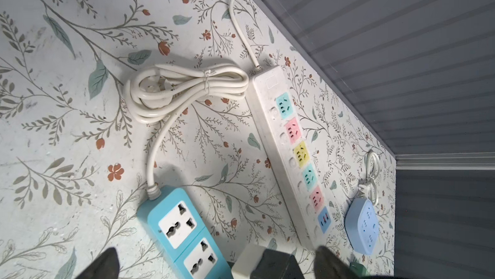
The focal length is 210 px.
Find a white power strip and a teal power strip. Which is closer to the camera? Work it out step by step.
White power strip: at (269, 98), depth ≈ 33.4 cm
Teal power strip: at (168, 215), depth ≈ 22.0 cm
Comparison: 22.0 < 33.4
Closer: teal power strip
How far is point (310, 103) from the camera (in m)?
0.45
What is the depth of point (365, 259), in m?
0.53
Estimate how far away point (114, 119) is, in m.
0.23
